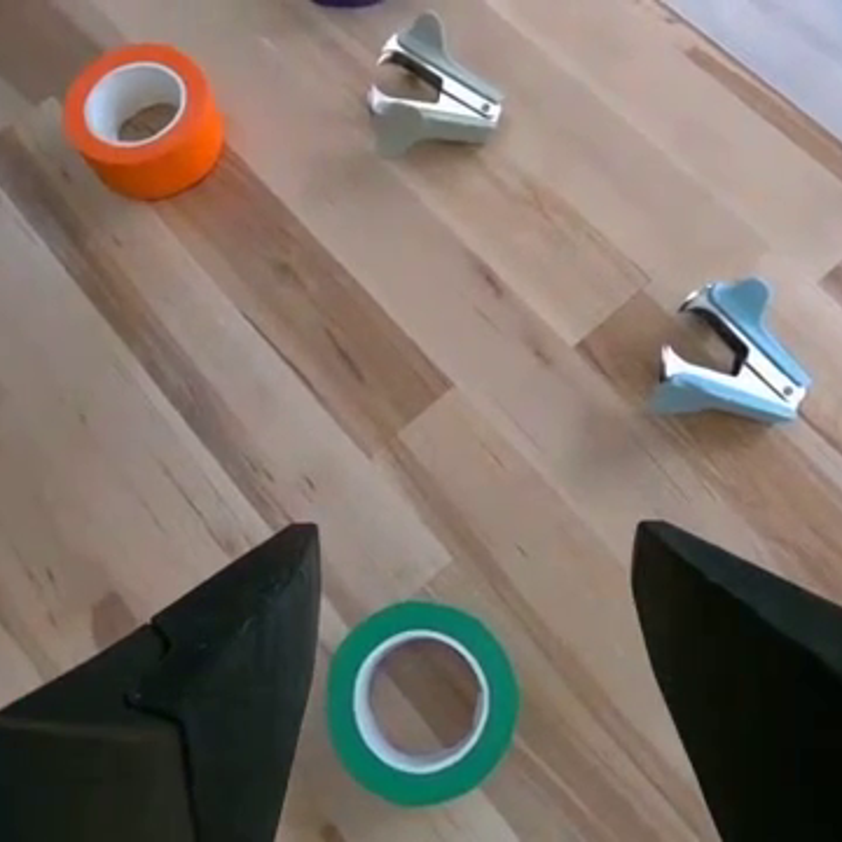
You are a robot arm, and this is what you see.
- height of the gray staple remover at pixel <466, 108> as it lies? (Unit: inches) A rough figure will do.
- roughly 1 in
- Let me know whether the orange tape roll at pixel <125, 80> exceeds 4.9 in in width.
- no
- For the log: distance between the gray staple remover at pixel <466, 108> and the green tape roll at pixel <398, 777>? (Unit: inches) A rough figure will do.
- roughly 10 in
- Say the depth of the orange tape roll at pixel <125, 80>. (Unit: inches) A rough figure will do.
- roughly 13 in
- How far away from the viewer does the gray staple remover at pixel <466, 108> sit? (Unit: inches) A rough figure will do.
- roughly 12 in
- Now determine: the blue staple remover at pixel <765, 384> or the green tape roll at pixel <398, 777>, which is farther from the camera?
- the blue staple remover
